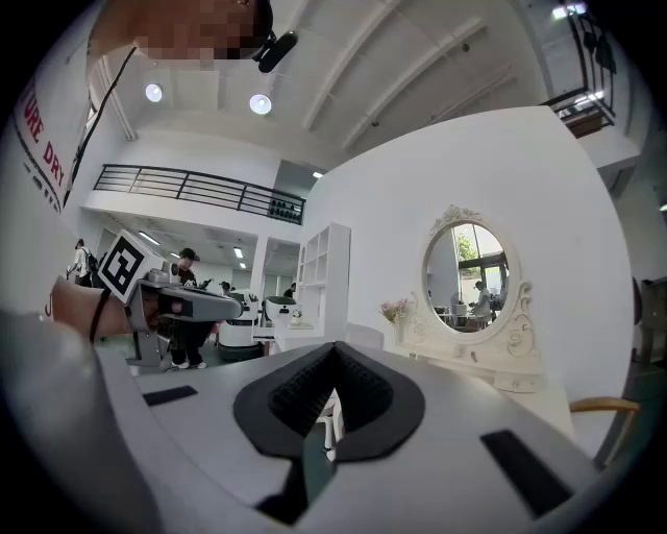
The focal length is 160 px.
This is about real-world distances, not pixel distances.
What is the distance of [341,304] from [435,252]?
0.993 m

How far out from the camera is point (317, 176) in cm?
478.3

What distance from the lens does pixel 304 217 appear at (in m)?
3.850

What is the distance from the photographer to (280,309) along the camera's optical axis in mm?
2594

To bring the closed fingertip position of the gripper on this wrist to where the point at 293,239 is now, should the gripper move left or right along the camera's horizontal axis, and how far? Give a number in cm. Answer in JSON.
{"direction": "left", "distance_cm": 99.8}

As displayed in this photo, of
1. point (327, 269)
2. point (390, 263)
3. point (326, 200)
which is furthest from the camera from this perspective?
point (326, 200)

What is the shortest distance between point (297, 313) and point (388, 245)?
1.455 metres

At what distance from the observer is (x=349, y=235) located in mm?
1748

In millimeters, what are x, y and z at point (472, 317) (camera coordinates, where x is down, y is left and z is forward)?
(260, -688, 616)

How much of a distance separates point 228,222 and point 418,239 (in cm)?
381.7

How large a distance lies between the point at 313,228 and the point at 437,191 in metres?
2.428

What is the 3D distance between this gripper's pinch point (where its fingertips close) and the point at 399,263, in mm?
1055

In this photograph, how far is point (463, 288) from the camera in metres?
0.694

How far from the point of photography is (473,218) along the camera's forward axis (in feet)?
2.038

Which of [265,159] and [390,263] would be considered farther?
[265,159]

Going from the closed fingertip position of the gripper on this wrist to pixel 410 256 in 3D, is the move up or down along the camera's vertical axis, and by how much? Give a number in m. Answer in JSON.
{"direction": "up", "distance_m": 0.116}

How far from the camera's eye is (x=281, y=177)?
4.316 meters

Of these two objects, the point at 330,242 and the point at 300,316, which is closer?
the point at 330,242

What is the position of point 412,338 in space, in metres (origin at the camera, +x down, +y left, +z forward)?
(0.444, -0.471, 0.853)

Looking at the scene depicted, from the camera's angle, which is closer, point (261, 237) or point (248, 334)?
point (248, 334)

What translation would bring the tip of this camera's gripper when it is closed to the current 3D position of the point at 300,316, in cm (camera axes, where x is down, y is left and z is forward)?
(63.6, 45.3, 193.6)

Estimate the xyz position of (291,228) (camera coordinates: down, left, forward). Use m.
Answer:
(-0.903, 1.071, 3.748)

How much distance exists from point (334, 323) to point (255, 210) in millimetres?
3475

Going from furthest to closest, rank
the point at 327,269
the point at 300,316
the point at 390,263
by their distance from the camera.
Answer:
the point at 300,316, the point at 327,269, the point at 390,263

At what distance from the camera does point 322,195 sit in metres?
2.910

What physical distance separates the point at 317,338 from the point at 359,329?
395mm

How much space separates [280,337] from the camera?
1386 millimetres
